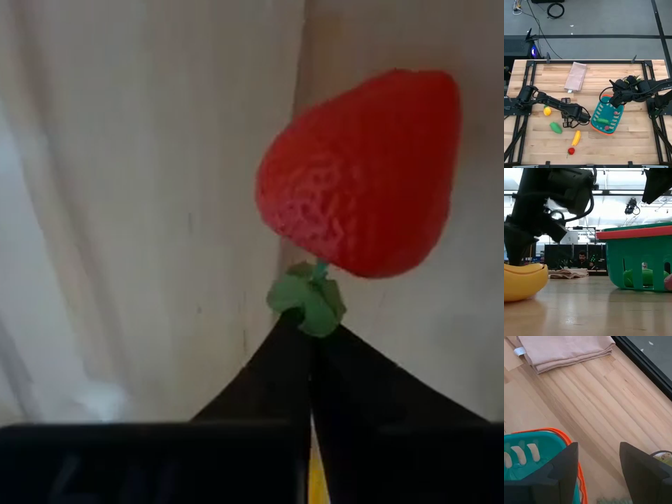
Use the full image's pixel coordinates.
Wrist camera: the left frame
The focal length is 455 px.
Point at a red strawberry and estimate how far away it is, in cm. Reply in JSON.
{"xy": [365, 177], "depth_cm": 7.8}
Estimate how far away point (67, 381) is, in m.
0.240
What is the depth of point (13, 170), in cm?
15.5
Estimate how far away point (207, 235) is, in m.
0.145
